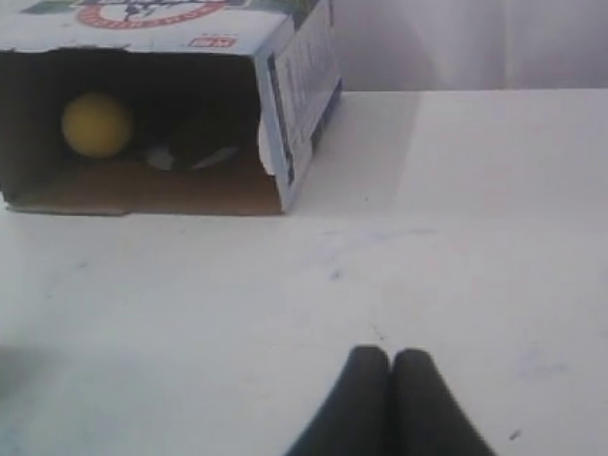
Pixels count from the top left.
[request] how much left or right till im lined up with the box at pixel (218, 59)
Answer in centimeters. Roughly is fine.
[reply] 11cm left, approximately.
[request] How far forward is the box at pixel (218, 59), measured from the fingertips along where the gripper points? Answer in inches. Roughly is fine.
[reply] Something like 15in.
